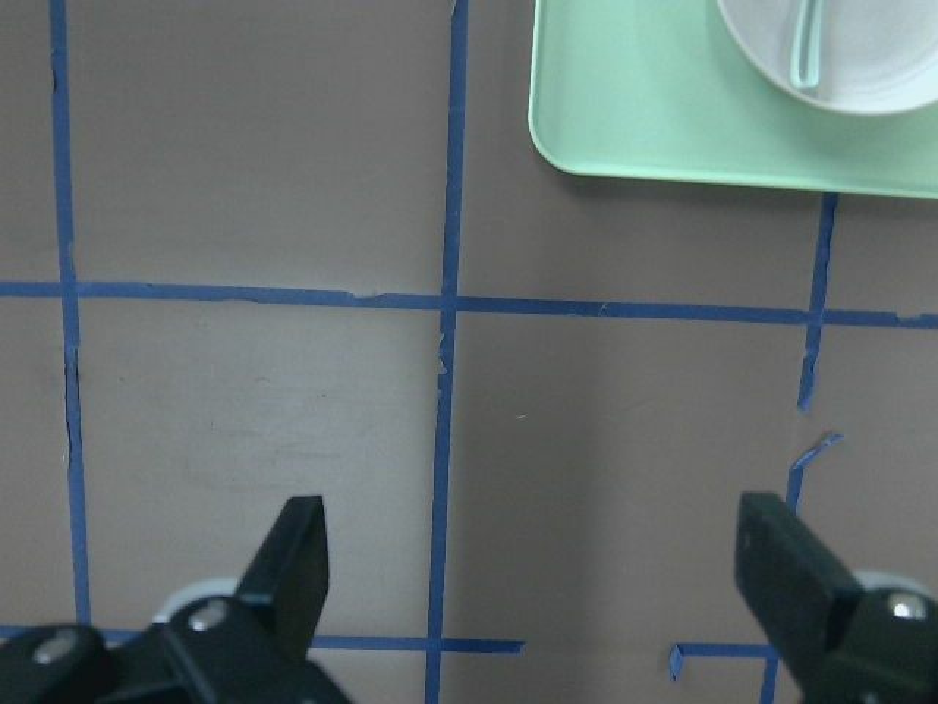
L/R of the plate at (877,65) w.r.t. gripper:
right
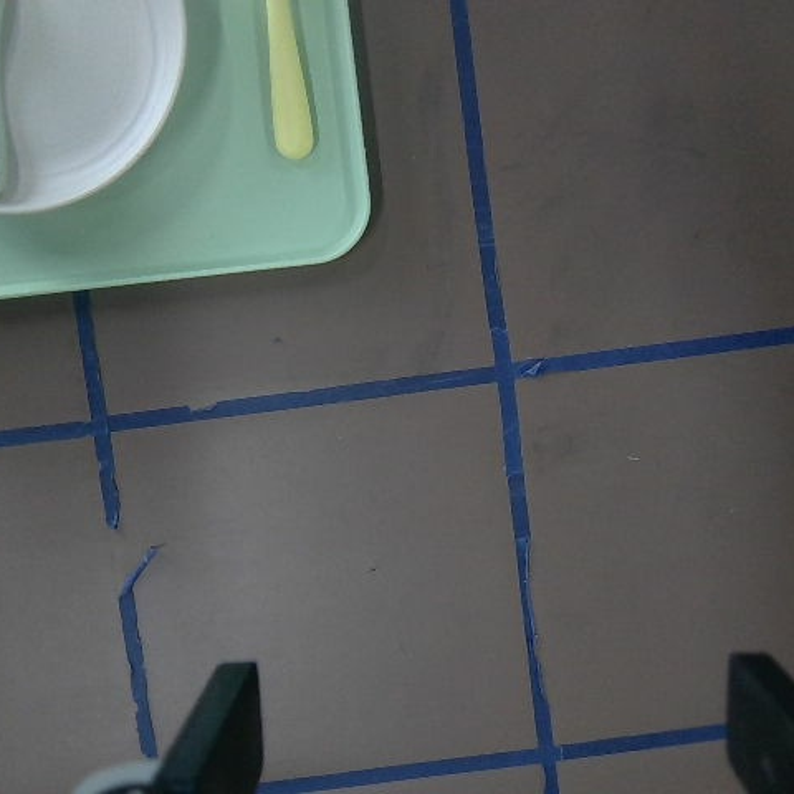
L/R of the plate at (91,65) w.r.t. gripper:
left
